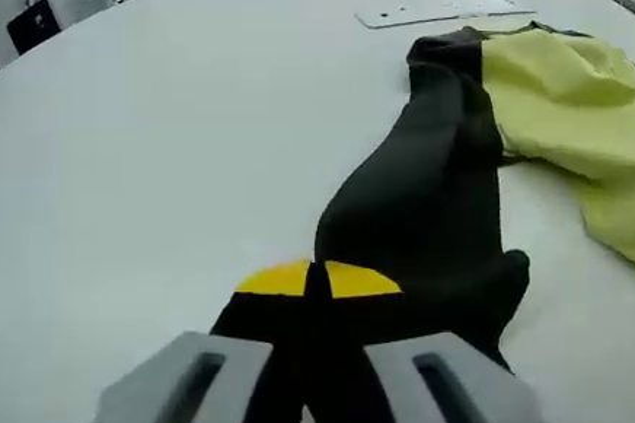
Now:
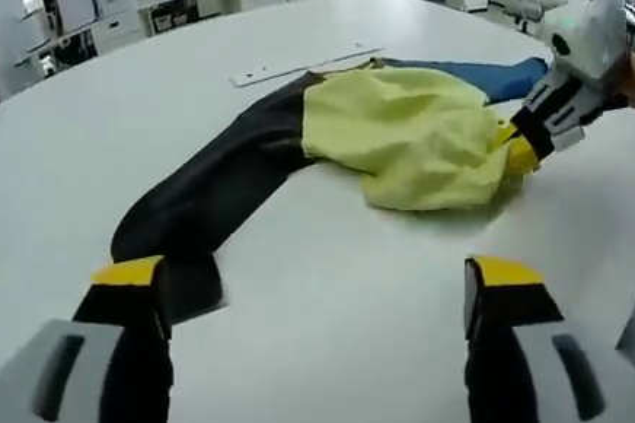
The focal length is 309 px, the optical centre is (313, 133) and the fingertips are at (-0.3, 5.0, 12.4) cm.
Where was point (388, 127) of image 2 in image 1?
[594, 121]
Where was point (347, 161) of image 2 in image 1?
[564, 160]
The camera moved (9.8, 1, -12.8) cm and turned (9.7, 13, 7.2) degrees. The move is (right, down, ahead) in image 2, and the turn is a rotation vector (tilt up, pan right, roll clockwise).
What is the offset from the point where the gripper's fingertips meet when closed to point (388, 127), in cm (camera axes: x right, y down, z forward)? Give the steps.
Match in image 1: (594, 121)
Lens distortion: too large to triangulate
Depth by eye ≈ 35.3 cm
Right of the camera = (x − centre x) × depth / focal length = (388 − 313) × 35.3 / 309 = 8.6 cm
Down from the camera = (y − centre y) × depth / focal length = (127 − 133) × 35.3 / 309 = -0.7 cm
Offset = (right, down, depth) − fingertips = (8.6, -0.7, 35.3) − (-0.3, 5.0, 12.4) = (8.9, -5.7, 22.9) cm
Between the fingers? no
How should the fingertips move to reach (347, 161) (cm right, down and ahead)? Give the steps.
Match in image 1: (564, 160)
Lens distortion: too large to triangulate
Depth by eye ≈ 30.6 cm
Right of the camera = (x − centre x) × depth / focal length = (347 − 313) × 30.6 / 309 = 3.4 cm
Down from the camera = (y − centre y) × depth / focal length = (161 − 133) × 30.6 / 309 = 2.8 cm
Offset = (right, down, depth) − fingertips = (3.4, 2.8, 30.6) − (-0.3, 5.0, 12.4) = (3.7, -2.2, 18.2) cm
Between the fingers? no
